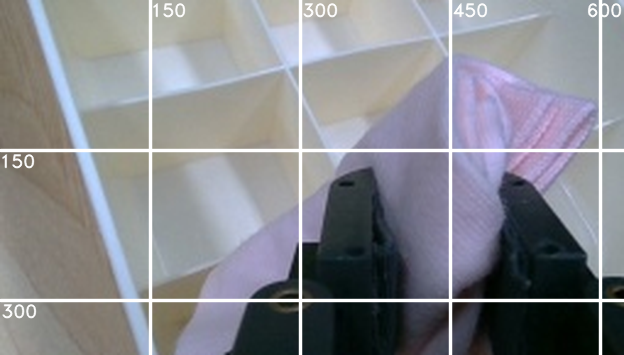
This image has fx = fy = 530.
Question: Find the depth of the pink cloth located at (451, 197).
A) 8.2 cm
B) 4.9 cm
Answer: A) 8.2 cm

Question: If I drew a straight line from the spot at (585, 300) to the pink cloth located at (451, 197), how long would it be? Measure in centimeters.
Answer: 2.6 cm.

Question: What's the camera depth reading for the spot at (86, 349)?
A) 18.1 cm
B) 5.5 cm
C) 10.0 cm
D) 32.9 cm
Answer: A) 18.1 cm

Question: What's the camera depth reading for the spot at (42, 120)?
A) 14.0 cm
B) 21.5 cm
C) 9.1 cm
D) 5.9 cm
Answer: B) 21.5 cm

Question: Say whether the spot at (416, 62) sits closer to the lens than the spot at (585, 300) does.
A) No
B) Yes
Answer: A) No

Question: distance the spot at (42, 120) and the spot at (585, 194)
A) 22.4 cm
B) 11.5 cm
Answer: A) 22.4 cm

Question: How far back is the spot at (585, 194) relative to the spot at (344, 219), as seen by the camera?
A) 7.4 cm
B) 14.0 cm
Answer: B) 14.0 cm

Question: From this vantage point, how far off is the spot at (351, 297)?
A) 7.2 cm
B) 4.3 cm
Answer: A) 7.2 cm

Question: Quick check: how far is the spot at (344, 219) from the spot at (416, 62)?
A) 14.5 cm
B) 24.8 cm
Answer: A) 14.5 cm

